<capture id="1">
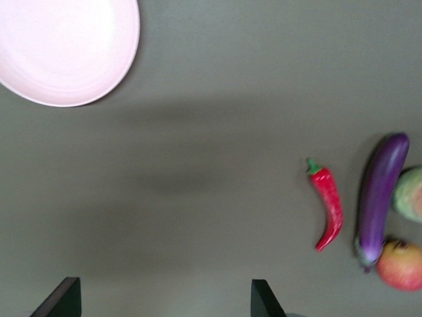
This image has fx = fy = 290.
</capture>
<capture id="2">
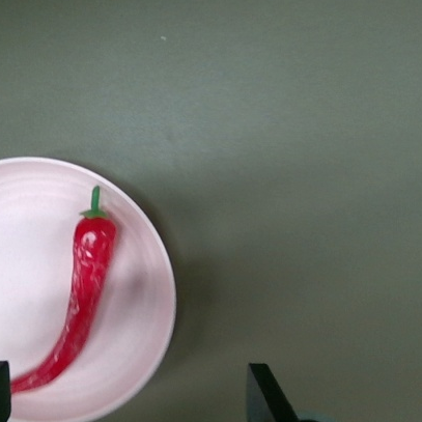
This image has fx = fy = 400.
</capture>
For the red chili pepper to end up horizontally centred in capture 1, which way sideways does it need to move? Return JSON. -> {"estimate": "left"}
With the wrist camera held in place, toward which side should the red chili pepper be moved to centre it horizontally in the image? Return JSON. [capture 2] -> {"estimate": "right"}
